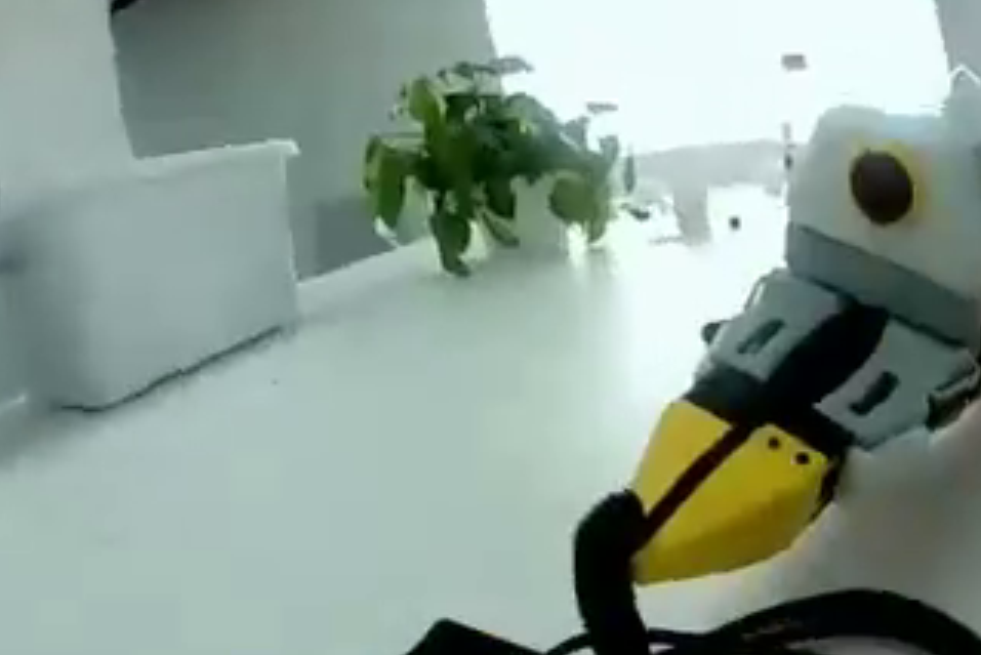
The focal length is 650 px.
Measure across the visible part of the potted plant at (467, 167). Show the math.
Actual size: about 33.9 cm
Opposite edges: (363, 196), (586, 135)
Size in pixels = sqrt((586 - 363)^2 + (196 - 135)^2) = 231 px
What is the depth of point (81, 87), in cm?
234.0
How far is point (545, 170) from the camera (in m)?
0.89
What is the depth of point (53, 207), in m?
0.52
